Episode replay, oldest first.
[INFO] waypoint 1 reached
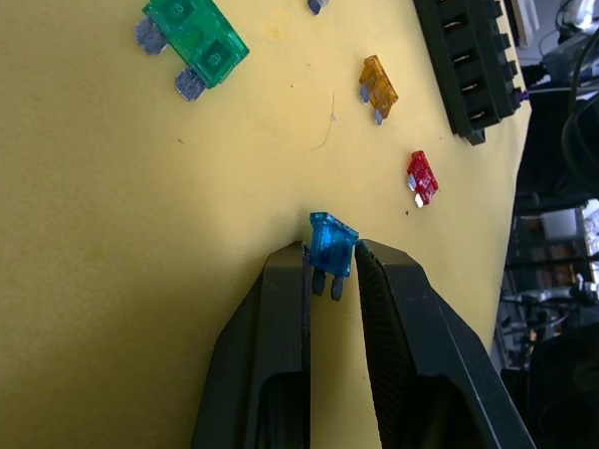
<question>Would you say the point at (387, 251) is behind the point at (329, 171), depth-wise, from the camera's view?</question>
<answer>Nope</answer>
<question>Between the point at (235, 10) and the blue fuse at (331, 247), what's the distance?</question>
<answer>2.5 inches</answer>
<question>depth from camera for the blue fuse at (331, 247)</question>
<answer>4.0 inches</answer>
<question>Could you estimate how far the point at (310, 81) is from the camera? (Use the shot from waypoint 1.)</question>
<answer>4.6 inches</answer>
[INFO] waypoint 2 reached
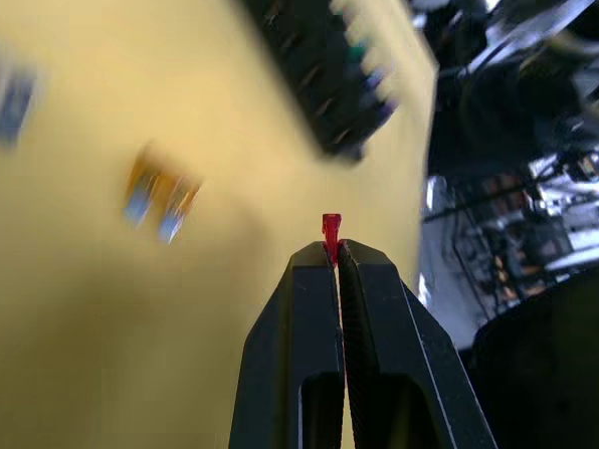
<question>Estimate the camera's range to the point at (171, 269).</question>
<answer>4.2 inches</answer>
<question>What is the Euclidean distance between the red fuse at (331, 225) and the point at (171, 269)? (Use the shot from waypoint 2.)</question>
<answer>1.8 inches</answer>
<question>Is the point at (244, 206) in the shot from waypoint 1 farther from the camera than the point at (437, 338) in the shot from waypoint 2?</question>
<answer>Yep</answer>
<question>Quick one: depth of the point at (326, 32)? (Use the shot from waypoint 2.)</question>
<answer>6.9 inches</answer>
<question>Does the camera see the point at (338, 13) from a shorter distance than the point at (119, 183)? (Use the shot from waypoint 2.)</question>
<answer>Nope</answer>
